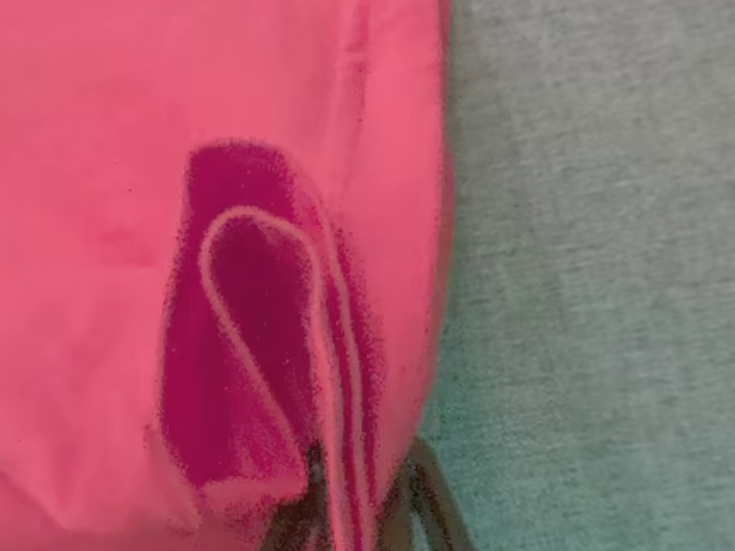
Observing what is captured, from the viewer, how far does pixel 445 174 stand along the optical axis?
0.482 ft

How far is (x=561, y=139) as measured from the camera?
6.21 inches

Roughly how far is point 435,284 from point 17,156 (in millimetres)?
87

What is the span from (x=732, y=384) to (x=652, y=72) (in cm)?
6.1

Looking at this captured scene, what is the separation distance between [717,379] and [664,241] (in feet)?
0.09

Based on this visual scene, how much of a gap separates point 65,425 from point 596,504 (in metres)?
0.08

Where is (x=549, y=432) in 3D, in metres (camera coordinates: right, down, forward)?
(0.030, 0.026, 0.135)

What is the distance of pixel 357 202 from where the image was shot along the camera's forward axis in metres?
0.14

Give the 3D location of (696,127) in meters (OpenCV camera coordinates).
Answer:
(0.059, -0.026, 0.156)

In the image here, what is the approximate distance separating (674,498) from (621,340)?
0.090 feet

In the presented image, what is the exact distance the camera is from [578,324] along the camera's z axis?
14.2 cm

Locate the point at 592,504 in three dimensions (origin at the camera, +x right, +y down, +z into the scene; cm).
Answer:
(3.6, 3.6, 13.0)

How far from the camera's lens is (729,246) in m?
0.15

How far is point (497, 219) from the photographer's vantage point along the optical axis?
15.2 cm

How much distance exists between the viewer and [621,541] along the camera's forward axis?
128 mm

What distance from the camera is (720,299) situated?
14.2 centimetres

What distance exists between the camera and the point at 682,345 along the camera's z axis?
139 millimetres

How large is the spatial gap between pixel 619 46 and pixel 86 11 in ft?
0.35
